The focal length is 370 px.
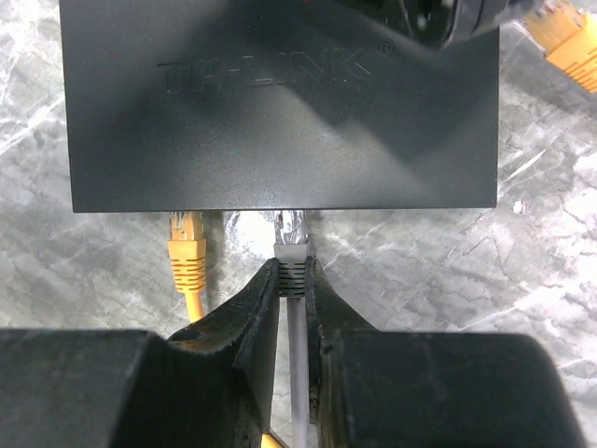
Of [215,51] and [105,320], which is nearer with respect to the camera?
[215,51]

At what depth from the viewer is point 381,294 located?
0.501ft

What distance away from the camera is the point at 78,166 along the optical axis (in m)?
0.136

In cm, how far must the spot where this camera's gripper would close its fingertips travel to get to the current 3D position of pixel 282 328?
3.0

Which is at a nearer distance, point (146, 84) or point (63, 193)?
point (146, 84)

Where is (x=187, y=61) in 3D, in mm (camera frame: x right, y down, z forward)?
(-41, -56, 127)

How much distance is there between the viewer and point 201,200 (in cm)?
13.1

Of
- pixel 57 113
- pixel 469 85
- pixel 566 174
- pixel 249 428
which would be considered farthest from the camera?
pixel 57 113

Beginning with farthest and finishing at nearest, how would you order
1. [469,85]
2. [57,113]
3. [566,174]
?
[57,113] > [566,174] > [469,85]

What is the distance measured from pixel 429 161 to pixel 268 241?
7.5cm

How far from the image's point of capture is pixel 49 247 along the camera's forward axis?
17.9 cm

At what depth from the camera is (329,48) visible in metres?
0.120

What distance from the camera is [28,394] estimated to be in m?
0.031

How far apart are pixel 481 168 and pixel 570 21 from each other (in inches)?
1.91

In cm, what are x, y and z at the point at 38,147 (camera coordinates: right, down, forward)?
(-12.9, -3.6, 17.5)

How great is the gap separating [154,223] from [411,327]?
122mm

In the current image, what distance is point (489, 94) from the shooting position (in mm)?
114

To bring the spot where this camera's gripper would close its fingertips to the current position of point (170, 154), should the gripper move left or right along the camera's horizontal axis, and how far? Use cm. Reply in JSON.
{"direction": "left", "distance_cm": 4.3}

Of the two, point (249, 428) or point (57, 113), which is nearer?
point (249, 428)

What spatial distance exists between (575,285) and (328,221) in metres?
0.098

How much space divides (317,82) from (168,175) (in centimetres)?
6.2

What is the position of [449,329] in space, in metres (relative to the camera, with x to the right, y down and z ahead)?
(0.059, 0.044, 0.149)

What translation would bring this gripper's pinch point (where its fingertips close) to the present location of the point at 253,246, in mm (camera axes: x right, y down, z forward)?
(-17, -8, 11)

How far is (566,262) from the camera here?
13.9cm

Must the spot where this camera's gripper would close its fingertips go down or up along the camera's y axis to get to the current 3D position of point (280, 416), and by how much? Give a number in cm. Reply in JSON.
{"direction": "down", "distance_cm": 7.0}

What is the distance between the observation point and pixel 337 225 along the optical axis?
154 mm

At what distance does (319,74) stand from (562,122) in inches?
3.68
